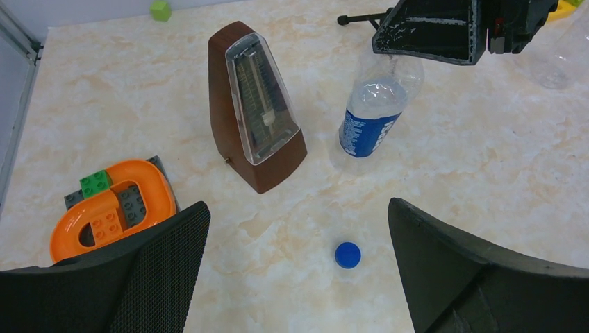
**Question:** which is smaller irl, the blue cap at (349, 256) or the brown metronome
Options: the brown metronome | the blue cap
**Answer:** the blue cap

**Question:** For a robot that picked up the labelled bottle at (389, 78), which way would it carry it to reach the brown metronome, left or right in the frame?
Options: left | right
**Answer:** left

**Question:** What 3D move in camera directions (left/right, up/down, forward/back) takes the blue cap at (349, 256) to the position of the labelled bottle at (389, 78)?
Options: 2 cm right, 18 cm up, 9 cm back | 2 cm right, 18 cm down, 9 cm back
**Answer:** 2 cm right, 18 cm up, 9 cm back

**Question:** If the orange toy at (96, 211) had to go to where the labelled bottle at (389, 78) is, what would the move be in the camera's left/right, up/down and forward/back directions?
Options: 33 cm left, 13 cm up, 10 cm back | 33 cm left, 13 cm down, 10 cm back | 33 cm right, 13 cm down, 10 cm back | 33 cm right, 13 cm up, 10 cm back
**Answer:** 33 cm right, 13 cm up, 10 cm back

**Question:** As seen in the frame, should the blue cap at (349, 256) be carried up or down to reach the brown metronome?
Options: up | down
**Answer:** up

